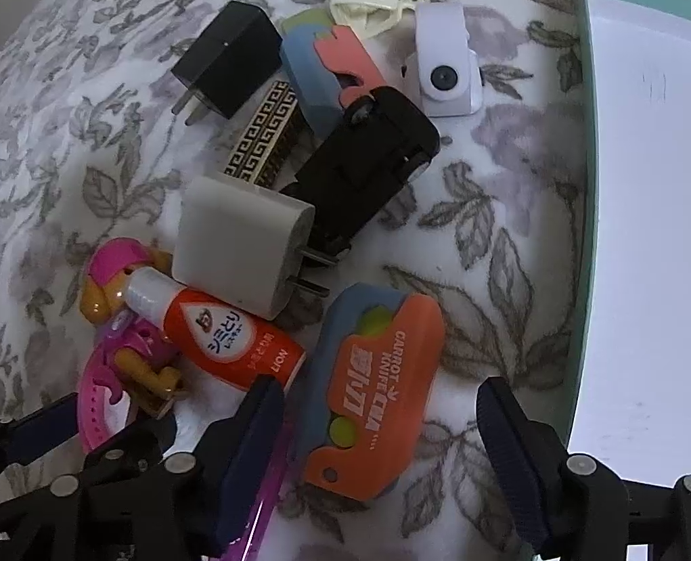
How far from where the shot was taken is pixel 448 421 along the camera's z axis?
0.135 m

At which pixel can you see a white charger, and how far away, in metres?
(241, 250), 0.134 metres

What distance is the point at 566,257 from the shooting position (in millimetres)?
138

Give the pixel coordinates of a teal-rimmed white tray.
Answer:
[586,216]

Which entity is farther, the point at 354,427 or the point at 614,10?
the point at 614,10

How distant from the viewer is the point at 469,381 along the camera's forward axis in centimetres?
13.7

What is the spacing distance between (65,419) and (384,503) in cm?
14.8

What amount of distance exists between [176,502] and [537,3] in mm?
257

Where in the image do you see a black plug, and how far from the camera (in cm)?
(227, 68), 17.9 cm

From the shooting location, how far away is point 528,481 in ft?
0.224

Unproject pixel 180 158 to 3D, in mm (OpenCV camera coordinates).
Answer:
(-90, -65, 205)

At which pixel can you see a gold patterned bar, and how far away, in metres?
(261, 135), 0.174 metres

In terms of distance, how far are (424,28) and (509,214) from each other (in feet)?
0.254

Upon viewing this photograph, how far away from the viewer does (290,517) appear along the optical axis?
14.0 cm

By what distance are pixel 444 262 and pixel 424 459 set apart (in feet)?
0.236

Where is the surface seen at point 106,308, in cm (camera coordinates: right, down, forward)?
(-10.0, 1.2, 15.3)

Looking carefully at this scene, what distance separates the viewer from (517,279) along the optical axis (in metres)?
0.141

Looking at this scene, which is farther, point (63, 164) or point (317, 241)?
point (63, 164)

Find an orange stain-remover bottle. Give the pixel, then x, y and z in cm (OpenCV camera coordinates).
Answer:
(220, 331), at (-4.4, 1.8, 14.3)

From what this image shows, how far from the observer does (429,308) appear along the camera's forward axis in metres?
0.128

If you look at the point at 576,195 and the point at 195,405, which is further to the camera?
the point at 195,405

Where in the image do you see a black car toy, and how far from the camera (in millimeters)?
(369, 162), 138 millimeters

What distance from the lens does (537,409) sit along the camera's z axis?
12.7 centimetres
